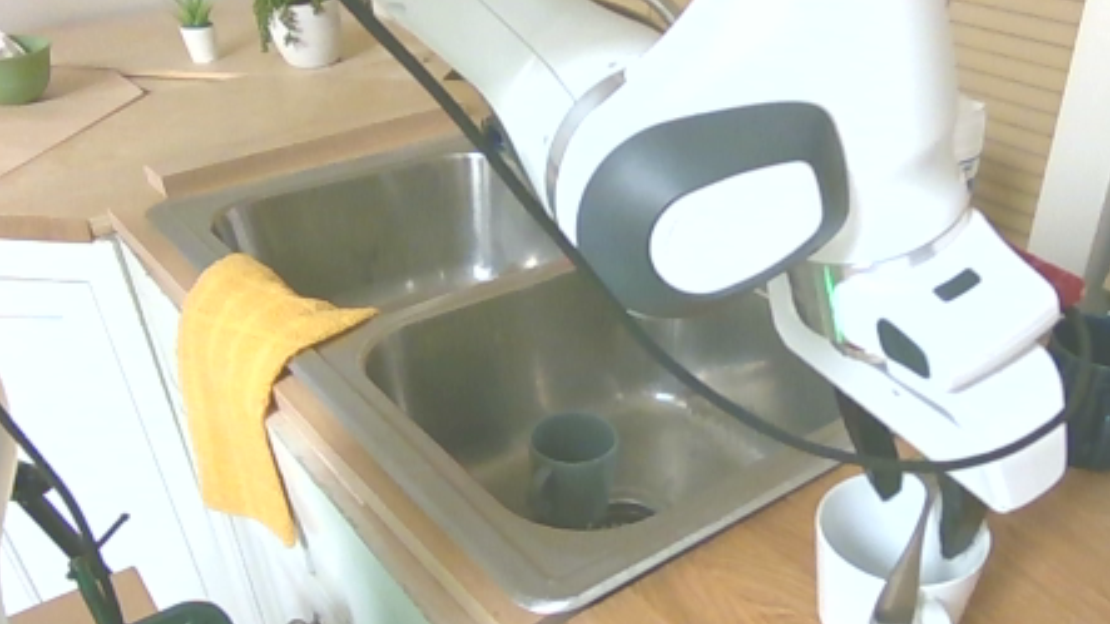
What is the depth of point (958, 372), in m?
0.402
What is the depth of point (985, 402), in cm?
41.5
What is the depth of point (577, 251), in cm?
38.3
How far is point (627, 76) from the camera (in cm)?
37.9
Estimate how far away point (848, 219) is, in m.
0.400
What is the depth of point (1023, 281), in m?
0.415
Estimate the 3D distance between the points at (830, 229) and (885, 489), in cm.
26.0
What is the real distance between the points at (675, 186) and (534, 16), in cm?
13.3
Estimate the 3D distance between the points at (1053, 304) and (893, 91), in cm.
11.4
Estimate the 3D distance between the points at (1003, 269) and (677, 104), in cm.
16.1
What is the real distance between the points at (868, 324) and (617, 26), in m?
0.173
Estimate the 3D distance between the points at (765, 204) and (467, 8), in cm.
15.9
